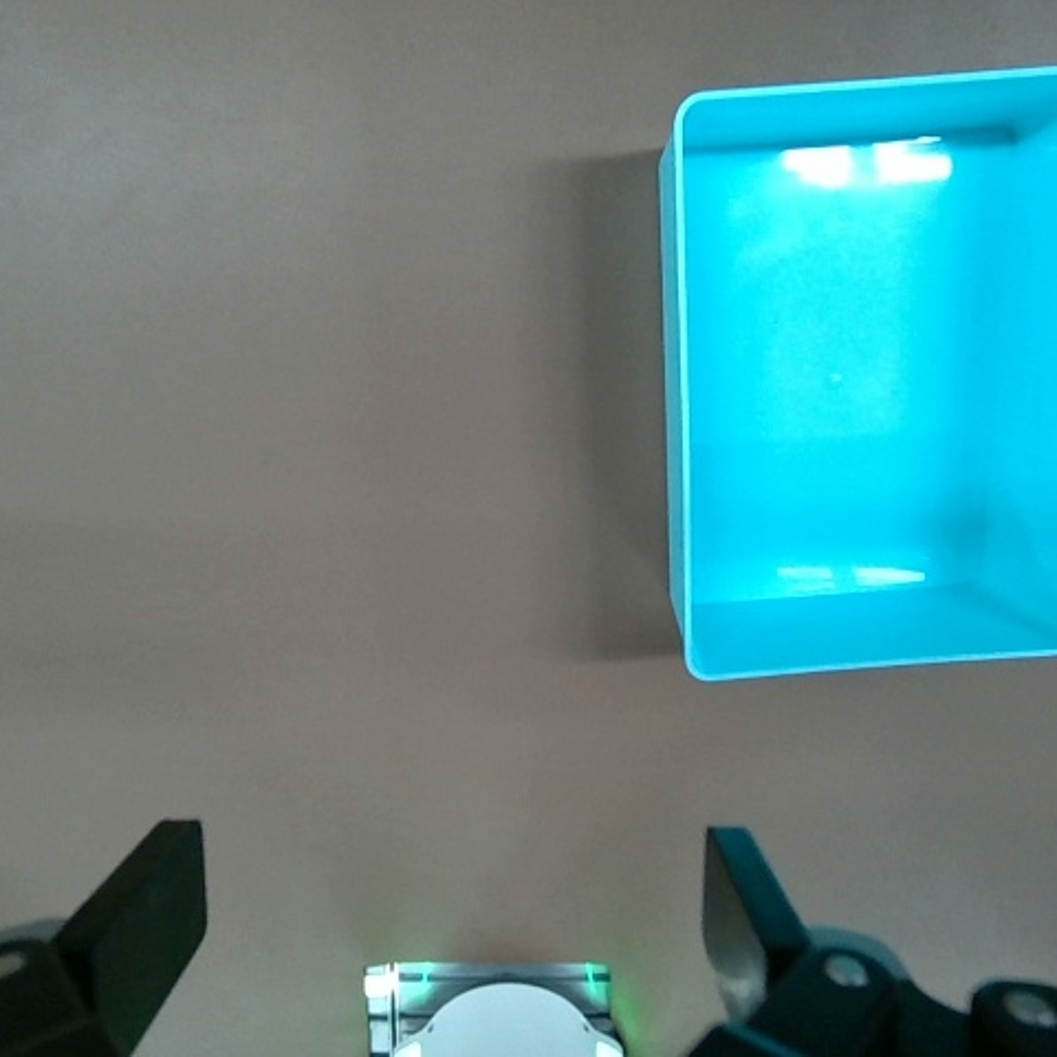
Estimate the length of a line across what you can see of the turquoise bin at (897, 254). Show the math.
Real size ≈ 32.5 cm
Opposite edges: (904, 80), (918, 662)
Apparent size = √((918 − 904)² + (662 − 80)²) = 582 px
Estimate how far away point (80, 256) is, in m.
0.533
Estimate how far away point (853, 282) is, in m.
0.546
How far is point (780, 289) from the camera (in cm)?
54.6
